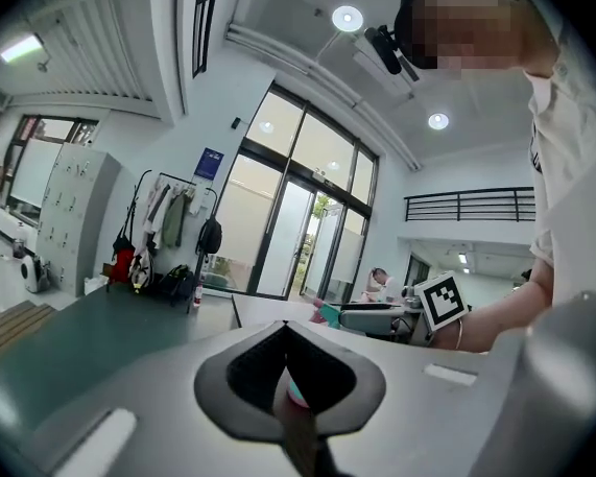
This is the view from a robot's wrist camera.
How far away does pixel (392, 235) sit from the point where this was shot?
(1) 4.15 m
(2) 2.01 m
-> 1
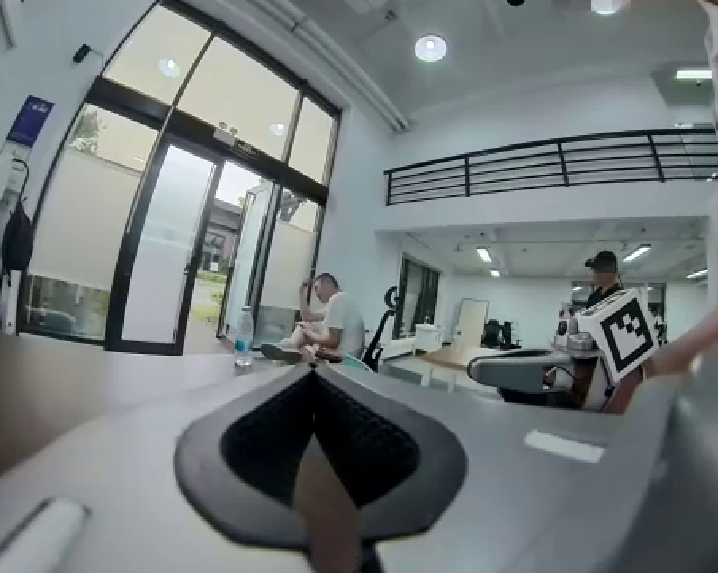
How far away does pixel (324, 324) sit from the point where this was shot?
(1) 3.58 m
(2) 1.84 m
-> 2
